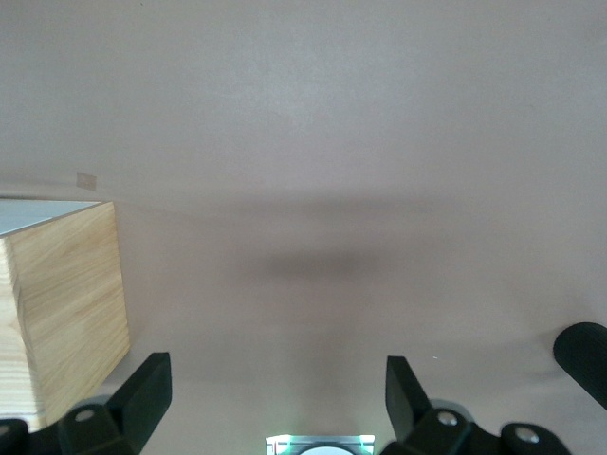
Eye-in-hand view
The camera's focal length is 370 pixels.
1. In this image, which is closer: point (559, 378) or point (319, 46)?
Point (319, 46)
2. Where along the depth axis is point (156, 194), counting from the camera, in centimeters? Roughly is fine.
56 cm
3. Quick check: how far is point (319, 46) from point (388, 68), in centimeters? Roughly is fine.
10 cm
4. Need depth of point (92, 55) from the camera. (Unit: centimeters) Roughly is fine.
52 cm
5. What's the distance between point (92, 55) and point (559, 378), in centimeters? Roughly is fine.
91 cm
